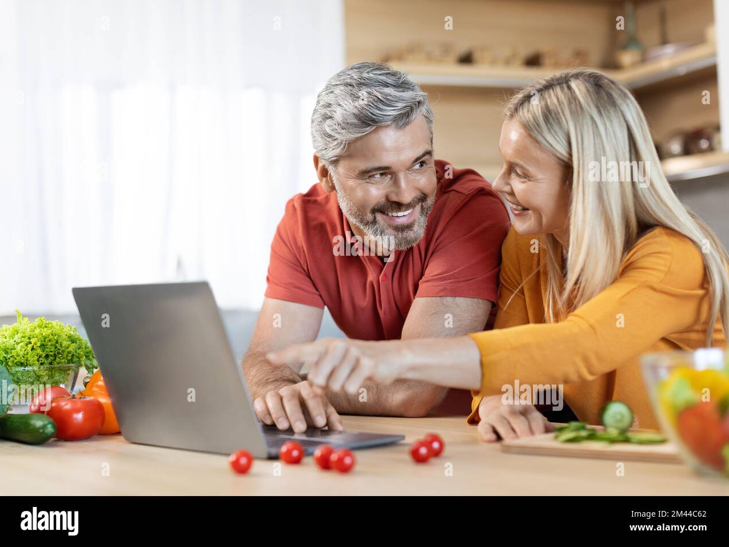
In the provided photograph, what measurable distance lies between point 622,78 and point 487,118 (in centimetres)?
56

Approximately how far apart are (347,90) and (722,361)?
1.11 metres

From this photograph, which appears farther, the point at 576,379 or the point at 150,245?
the point at 150,245

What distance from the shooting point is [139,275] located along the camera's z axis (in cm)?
288

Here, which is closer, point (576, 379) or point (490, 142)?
point (576, 379)

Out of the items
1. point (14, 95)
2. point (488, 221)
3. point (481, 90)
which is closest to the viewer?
point (488, 221)

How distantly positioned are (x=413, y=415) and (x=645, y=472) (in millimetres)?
643

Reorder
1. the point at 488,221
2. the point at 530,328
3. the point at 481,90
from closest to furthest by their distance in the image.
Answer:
the point at 530,328 → the point at 488,221 → the point at 481,90

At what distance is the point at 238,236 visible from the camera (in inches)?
120

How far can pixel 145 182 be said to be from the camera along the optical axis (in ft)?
9.56

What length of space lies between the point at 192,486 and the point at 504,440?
41cm

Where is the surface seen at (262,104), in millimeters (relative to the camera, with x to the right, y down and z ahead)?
(-369, -611, 3101)

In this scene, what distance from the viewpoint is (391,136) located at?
1.66 m

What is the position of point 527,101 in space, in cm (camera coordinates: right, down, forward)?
(28, -29, 145)

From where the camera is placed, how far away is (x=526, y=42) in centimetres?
361

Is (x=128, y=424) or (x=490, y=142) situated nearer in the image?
(x=128, y=424)

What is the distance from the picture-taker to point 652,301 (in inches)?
47.5

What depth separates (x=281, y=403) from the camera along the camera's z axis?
1290mm

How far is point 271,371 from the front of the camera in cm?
160

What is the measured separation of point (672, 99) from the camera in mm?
3409

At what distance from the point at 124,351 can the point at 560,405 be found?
74 cm

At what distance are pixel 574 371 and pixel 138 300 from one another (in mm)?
575

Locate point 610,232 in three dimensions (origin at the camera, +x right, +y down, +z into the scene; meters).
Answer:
(0.38, -0.06, 1.34)
